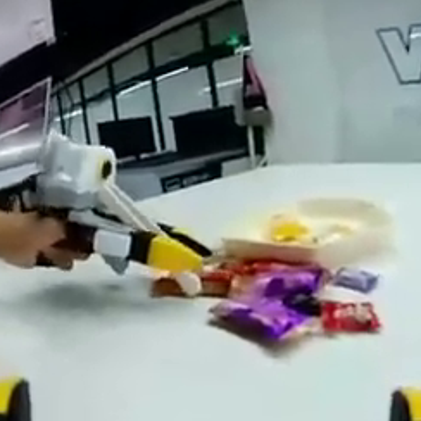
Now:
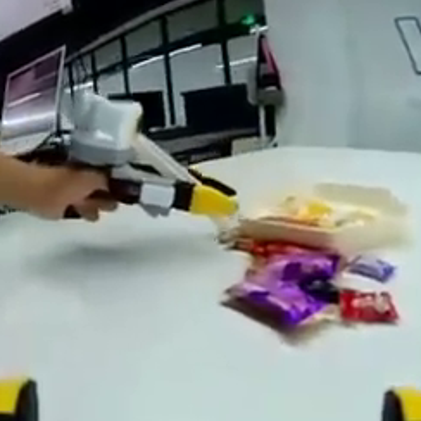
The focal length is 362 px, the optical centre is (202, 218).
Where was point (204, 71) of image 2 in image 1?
[191, 95]
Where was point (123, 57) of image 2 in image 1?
[110, 84]
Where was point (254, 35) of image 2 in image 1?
[239, 55]
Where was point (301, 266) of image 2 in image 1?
[283, 282]
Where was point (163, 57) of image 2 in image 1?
[150, 83]
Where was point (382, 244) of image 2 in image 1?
[365, 255]
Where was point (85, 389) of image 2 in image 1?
[77, 408]
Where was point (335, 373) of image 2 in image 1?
[318, 383]
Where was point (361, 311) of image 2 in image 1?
[342, 322]
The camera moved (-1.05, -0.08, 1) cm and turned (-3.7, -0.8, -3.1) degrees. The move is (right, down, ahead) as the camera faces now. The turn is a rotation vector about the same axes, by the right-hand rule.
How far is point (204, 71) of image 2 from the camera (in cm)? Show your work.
In image 1: (191, 95)
Lens distortion: too large to triangulate
Depth ≈ 371.0 cm
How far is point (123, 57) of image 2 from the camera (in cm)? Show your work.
In image 1: (110, 84)
Lens distortion: too large to triangulate
Depth ≈ 433.8 cm
